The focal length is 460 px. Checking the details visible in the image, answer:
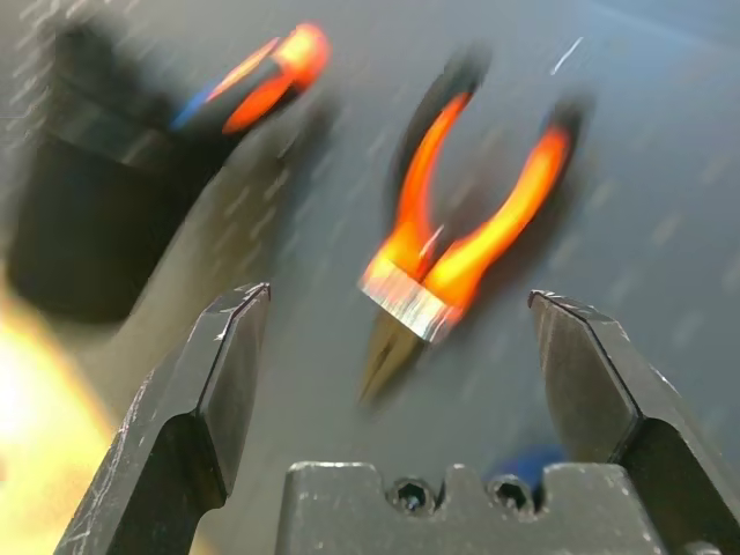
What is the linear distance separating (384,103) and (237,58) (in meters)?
0.104

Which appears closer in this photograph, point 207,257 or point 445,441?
point 445,441

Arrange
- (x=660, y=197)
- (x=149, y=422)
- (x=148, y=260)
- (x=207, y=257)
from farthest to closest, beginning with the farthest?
(x=207, y=257), (x=148, y=260), (x=660, y=197), (x=149, y=422)

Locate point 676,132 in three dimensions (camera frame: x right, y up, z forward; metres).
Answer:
(0.110, 0.050, 0.160)

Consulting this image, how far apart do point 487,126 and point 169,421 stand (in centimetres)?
16.9

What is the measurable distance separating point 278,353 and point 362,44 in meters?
0.172

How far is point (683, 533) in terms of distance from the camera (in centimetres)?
7.0

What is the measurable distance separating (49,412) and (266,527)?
9.81 inches

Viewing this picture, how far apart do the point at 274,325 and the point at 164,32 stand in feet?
0.668

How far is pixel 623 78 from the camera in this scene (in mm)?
167

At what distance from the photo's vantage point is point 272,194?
26.0 cm

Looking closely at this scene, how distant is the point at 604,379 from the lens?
0.088m

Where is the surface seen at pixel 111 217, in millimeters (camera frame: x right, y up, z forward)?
(-106, 24, 191)

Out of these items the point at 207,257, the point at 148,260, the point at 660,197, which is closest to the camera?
the point at 660,197

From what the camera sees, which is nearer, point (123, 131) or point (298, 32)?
point (123, 131)

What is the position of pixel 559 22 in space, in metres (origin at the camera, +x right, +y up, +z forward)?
(0.075, 0.098, 0.177)

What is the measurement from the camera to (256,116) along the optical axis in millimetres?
204

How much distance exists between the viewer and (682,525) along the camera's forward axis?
70mm

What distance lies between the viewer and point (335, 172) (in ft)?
0.774

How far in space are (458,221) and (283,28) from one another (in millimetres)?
143

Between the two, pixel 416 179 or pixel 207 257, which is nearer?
pixel 416 179

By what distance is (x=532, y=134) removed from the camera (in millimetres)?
185

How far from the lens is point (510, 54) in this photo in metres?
0.187
